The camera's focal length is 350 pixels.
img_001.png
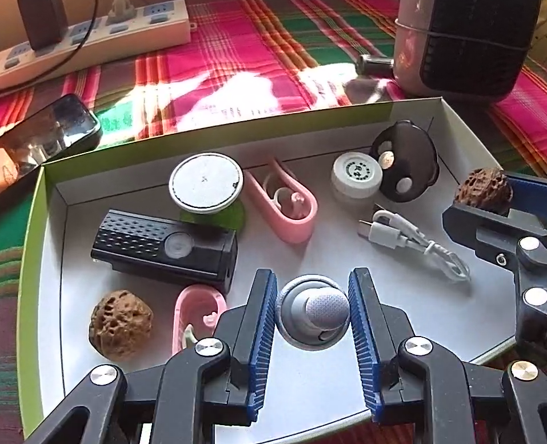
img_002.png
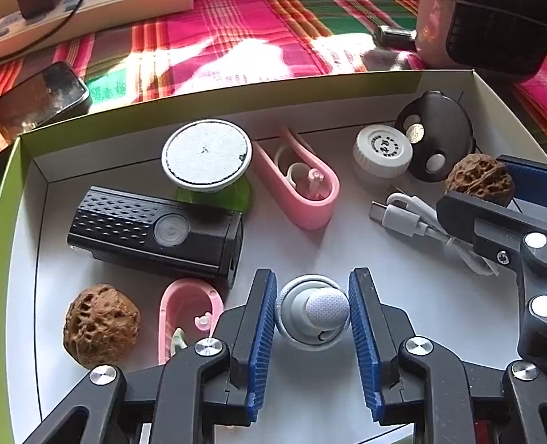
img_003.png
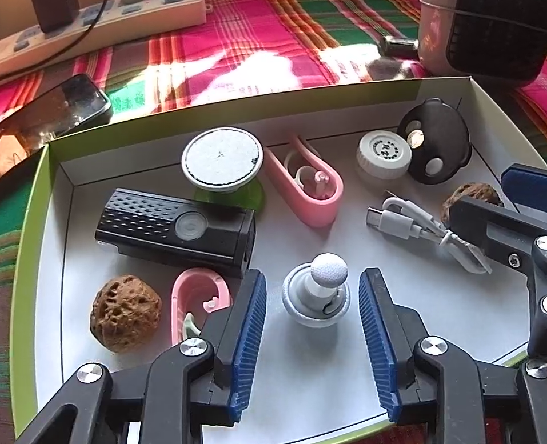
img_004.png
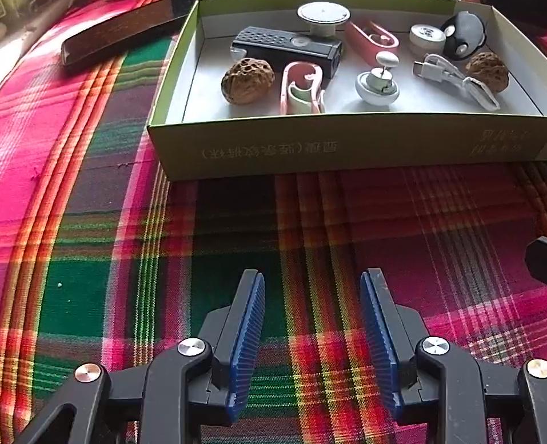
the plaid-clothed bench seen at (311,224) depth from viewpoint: 5.9 inches
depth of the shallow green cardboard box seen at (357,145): 5.8 inches
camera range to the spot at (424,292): 5.1 inches
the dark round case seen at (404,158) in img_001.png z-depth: 7.0 inches
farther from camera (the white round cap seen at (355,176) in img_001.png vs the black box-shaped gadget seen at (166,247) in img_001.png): The white round cap
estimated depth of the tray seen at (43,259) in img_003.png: 5.1 inches
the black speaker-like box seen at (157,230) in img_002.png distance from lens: 4.7 inches
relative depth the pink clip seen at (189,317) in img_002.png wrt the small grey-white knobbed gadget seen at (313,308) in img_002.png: 0.8 inches
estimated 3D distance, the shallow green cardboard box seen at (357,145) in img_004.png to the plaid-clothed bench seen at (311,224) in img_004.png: 1.6 inches
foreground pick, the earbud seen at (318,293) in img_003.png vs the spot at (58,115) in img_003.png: The earbud seen at (318,293) in img_003.png
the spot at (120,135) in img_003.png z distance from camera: 6.1 inches
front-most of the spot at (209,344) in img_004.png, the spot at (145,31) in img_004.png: The spot at (209,344) in img_004.png
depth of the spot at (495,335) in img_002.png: 4.7 inches
